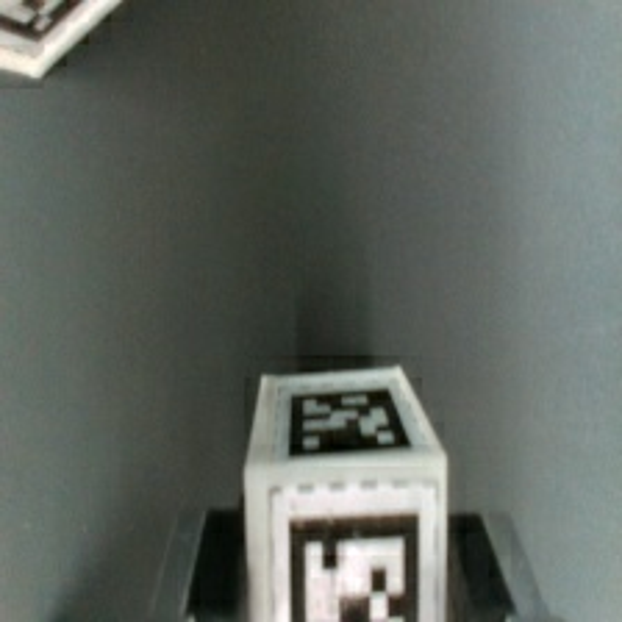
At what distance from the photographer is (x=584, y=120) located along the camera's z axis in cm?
9.6

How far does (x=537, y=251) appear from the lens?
0.326 ft

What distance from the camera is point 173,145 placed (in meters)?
0.097

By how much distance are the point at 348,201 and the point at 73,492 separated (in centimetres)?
7.6

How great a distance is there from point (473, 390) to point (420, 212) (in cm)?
2.7

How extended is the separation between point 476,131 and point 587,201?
0.087ft

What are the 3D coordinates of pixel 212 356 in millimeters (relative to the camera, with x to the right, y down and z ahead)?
(-24, 7, 102)

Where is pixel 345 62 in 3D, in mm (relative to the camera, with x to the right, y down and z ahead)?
(7, -30, 95)

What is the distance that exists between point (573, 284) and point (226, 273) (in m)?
0.079

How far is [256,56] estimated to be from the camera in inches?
3.73

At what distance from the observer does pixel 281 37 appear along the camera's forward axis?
94 millimetres

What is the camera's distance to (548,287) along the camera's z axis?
10.0 centimetres

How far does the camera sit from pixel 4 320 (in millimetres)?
101

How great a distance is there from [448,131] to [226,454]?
2.59 inches

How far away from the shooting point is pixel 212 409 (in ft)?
0.339

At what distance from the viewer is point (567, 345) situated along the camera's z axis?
0.333 ft

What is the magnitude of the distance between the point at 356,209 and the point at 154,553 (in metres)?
0.068

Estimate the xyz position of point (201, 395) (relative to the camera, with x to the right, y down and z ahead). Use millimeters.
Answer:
(-27, 12, 103)
